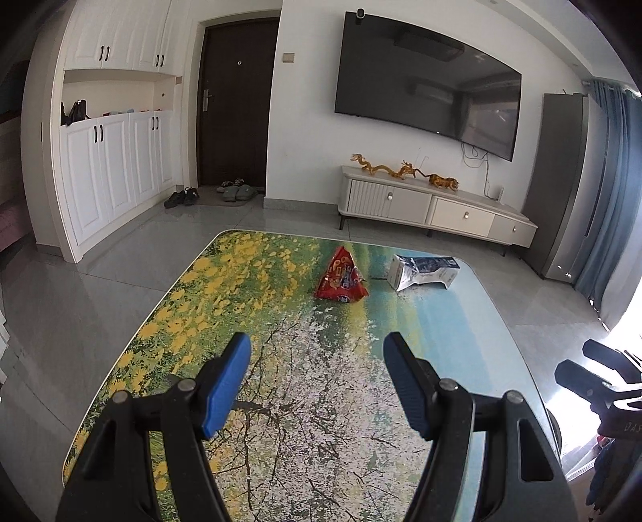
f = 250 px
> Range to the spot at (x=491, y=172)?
~161.1 cm
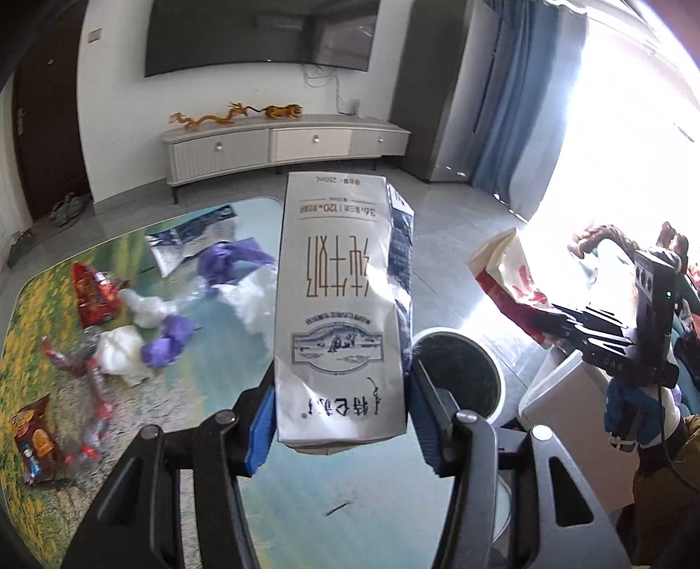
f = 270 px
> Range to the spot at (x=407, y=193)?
~175.5 cm
